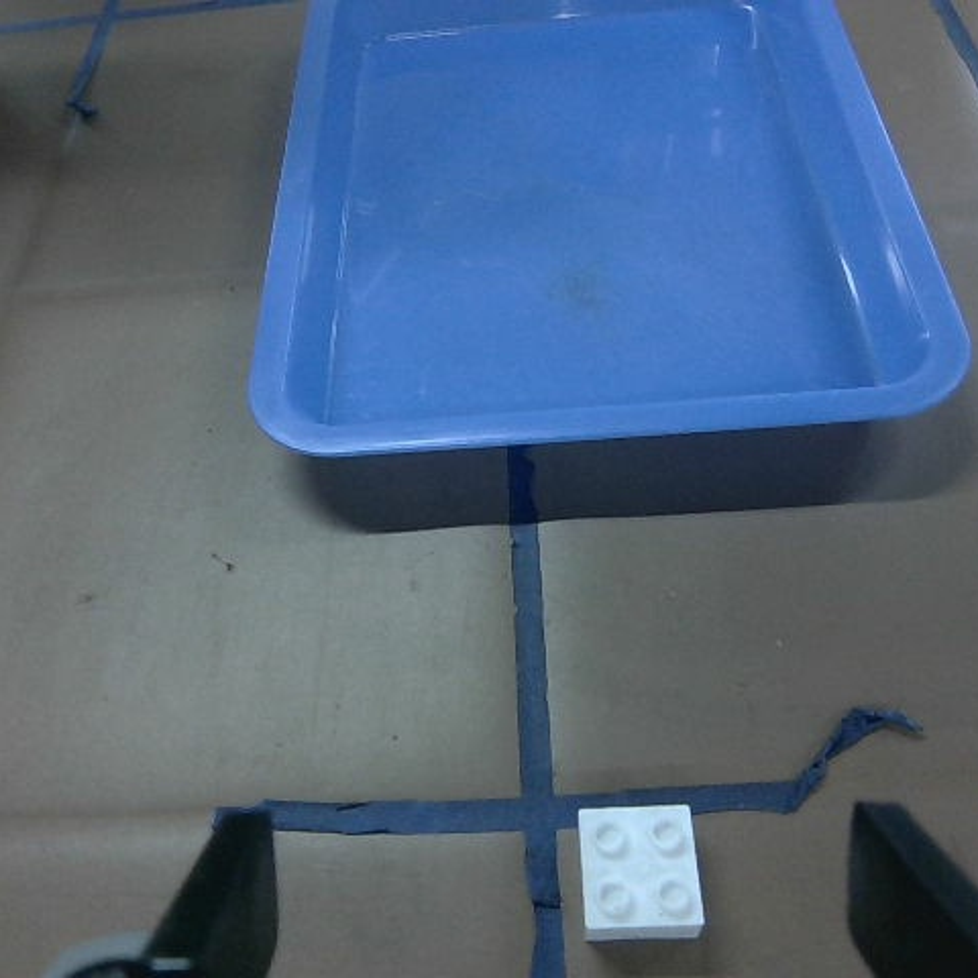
Q1. What's the depth to the white block seen at column 638, row 850? Tell me briefly.
A1. Maybe 0.26 m.

Q2. will need to grip the white block seen at column 638, row 850, how wide is it
Tell me briefly.
A2. 0.03 m wide.

